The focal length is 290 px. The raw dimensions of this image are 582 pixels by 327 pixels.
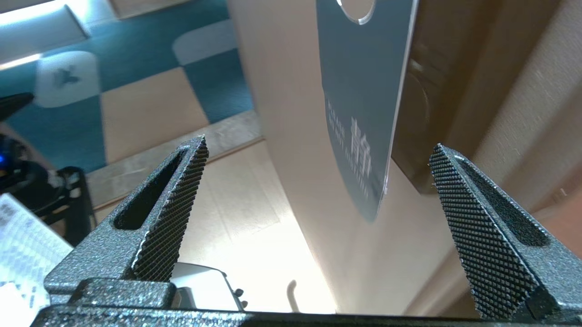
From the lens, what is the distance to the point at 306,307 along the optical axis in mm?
943

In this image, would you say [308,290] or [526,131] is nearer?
[526,131]

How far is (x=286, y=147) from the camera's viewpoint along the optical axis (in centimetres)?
80.0

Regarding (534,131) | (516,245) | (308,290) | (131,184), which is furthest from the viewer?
(131,184)

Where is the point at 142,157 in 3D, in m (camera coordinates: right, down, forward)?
(-0.730, -0.031, 1.434)

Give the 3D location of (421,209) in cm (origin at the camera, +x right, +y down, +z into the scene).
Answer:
(9.9, 3.5, 22.4)

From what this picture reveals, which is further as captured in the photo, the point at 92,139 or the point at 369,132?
the point at 92,139

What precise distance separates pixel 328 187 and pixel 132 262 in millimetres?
433

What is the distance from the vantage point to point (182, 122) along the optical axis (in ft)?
5.21

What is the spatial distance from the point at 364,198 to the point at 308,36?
0.760 feet

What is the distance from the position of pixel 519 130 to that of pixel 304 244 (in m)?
1.01

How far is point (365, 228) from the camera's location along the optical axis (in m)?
0.37

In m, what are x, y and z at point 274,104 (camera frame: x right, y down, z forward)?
(-0.044, -0.152, 0.753)

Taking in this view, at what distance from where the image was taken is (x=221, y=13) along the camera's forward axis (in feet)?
8.05

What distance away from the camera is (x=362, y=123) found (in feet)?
0.52

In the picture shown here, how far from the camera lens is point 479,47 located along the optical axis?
0.12m

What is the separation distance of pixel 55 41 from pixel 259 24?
255.8 cm

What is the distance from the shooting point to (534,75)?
0.11m

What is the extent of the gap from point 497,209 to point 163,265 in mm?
107

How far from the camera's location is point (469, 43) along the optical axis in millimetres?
124

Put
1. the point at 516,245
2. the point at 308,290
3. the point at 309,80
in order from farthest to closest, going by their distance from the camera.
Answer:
the point at 308,290
the point at 309,80
the point at 516,245

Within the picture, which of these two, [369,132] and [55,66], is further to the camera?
[55,66]

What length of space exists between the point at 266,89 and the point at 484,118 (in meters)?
0.70
